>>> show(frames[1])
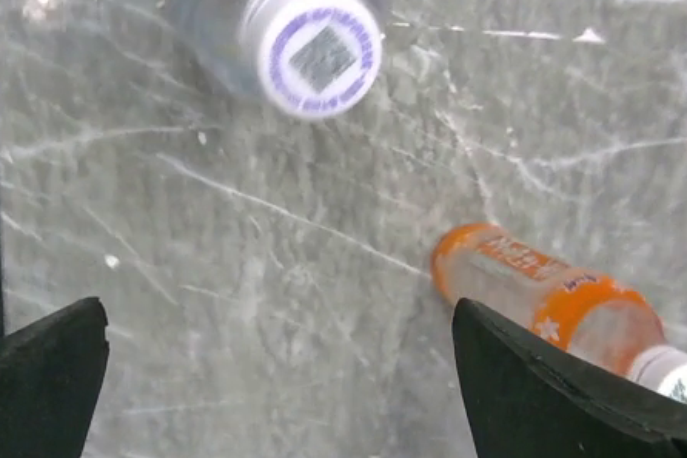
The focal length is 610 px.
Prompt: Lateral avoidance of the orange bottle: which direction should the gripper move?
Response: left

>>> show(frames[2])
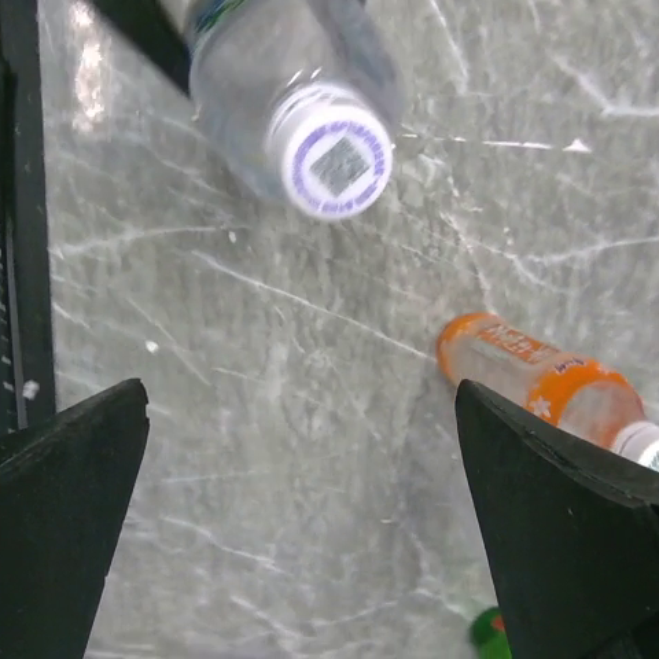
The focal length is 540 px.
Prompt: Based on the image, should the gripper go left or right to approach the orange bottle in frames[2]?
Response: right

